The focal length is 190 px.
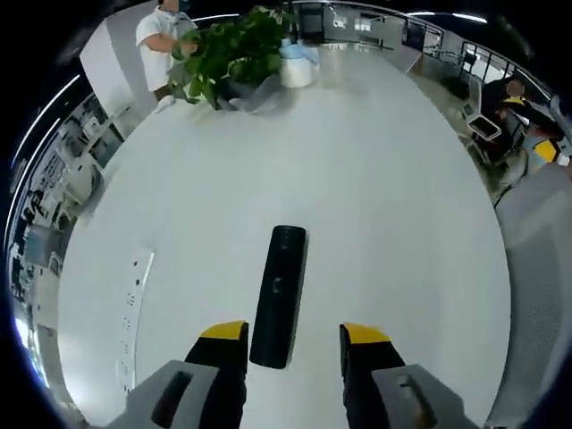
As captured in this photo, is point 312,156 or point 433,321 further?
point 312,156

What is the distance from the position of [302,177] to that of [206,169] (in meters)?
0.171

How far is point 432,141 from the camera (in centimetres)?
28.7

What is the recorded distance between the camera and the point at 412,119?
326mm

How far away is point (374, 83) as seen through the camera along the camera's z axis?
1.415 feet

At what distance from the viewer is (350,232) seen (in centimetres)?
21.6

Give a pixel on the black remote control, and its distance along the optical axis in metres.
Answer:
[277,296], 0.181 metres

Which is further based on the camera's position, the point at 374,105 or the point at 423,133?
the point at 374,105

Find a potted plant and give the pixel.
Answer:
(230, 49)

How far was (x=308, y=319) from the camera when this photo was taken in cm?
17.8

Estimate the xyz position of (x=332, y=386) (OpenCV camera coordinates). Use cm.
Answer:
(3.8, 16.2, 14.1)

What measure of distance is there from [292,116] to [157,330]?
1.455 ft

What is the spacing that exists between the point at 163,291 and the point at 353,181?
0.307 metres

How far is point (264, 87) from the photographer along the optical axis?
300mm

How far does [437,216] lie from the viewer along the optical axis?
213 mm

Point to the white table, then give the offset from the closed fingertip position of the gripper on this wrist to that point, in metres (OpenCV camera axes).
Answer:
(375, 206), offset (0.107, -0.080, 0.106)

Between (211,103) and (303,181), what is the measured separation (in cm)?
33.9

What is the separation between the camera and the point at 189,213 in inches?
10.00

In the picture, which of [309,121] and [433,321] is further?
[309,121]

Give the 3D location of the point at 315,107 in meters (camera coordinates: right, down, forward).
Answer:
(0.045, -0.269, 0.355)
